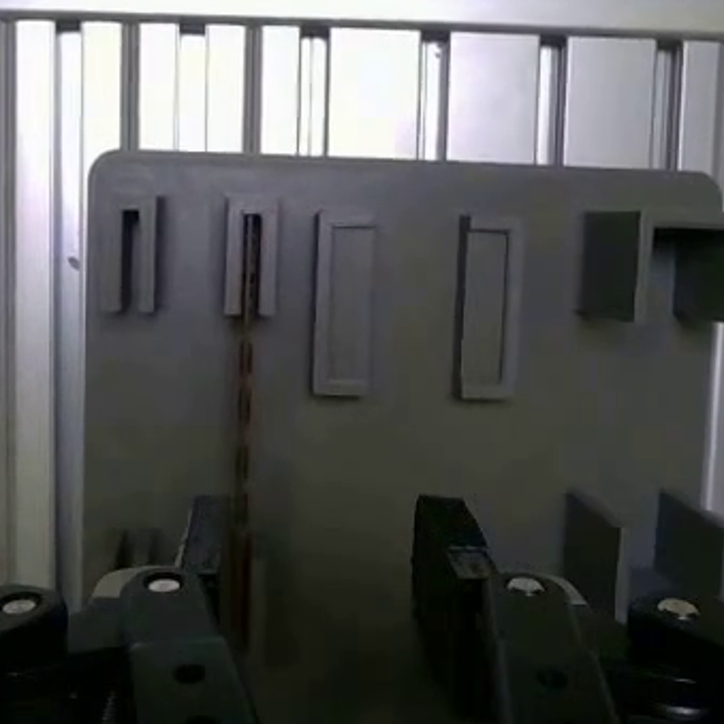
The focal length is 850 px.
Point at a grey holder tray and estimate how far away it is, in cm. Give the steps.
Location: (481, 332)
Edges: (86, 436), (701, 464)
Span in pixels = √((701 - 86)² + (464 - 436)²) = 616 px
Real span ≈ 20.5 cm
Distance from the camera = focal length × real span / span in pixels = 850 × 20.5 / 616 = 28.3 cm
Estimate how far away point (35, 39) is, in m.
0.271
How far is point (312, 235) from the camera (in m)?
0.268
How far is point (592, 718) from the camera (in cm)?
7.8
